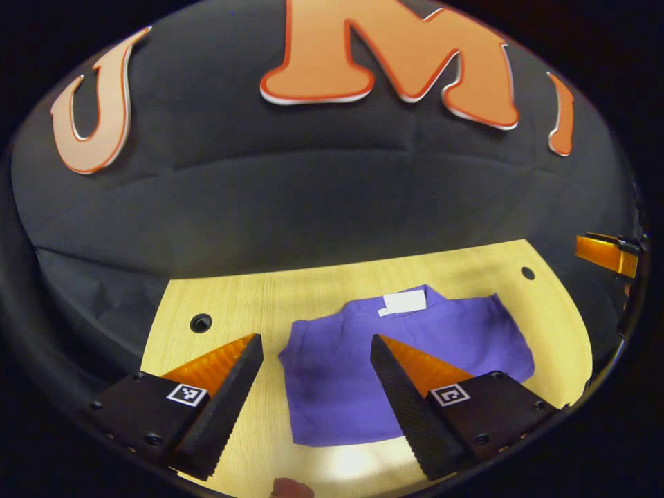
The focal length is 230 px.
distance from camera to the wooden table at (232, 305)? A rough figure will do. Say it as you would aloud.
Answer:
forty-seven centimetres
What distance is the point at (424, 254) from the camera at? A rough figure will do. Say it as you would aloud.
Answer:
fifty-six centimetres
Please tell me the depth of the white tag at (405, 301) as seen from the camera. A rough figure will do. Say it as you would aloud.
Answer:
forty-five centimetres
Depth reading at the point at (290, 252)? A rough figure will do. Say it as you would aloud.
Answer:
forty-three centimetres
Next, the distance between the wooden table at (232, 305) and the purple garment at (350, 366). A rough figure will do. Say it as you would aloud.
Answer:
thirty-one centimetres
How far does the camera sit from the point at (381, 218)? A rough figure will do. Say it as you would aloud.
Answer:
thirty-seven centimetres
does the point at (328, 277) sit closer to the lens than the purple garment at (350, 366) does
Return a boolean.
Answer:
false
